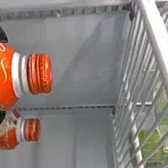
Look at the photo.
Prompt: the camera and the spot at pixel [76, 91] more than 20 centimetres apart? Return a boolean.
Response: true

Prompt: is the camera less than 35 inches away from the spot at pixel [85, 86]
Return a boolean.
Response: true

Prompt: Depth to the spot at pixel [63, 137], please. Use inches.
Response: Depth: 18.5 inches.

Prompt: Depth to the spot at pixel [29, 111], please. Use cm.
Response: Somewhere near 48.5 centimetres.

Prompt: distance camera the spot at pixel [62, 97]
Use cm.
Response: Close to 43.3 centimetres.

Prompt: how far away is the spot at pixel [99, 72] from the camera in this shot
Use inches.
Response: About 14.4 inches from the camera.

